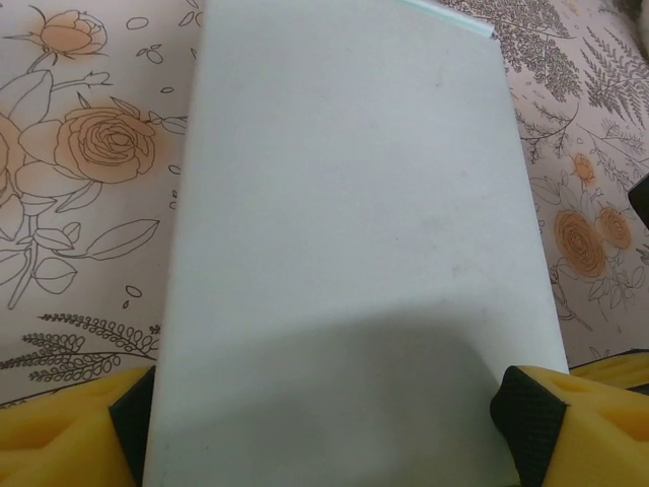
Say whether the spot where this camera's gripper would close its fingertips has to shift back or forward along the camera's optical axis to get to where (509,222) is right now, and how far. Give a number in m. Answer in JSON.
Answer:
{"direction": "forward", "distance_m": 0.022}

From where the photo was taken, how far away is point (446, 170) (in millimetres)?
113

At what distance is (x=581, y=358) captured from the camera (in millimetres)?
179

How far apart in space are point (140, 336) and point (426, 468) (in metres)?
0.078

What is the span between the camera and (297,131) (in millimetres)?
101

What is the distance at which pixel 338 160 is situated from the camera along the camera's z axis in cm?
10.2

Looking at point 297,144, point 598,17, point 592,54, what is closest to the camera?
point 297,144

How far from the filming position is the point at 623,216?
9.35 inches

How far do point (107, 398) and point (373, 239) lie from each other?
6.6 cm

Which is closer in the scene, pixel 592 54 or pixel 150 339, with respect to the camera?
pixel 150 339

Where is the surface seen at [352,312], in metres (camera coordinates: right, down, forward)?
(0.005, 0.015, 0.089)

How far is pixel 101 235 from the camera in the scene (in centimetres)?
10.9

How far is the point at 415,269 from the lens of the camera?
0.098 meters

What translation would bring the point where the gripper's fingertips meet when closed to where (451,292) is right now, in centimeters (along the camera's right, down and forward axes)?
(3.0, -2.2, 0.6)

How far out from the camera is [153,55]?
13.4 centimetres

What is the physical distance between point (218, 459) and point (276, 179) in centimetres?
5.9

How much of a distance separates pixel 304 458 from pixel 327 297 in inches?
1.26

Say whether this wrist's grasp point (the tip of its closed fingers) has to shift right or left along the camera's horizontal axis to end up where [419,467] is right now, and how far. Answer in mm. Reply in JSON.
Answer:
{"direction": "right", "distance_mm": 18}

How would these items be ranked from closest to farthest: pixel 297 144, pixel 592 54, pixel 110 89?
pixel 297 144, pixel 110 89, pixel 592 54

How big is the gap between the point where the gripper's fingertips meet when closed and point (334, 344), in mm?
15

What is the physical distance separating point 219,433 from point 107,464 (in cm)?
2.5

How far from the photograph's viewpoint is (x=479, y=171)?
0.387ft

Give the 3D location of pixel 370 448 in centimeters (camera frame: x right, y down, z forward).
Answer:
(0.9, 4.2, 8.1)

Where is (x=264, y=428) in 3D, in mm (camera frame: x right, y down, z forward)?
(-12, 35, 75)

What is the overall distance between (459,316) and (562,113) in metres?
0.212

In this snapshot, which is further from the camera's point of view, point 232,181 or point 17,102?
point 17,102

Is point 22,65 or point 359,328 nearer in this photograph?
point 359,328
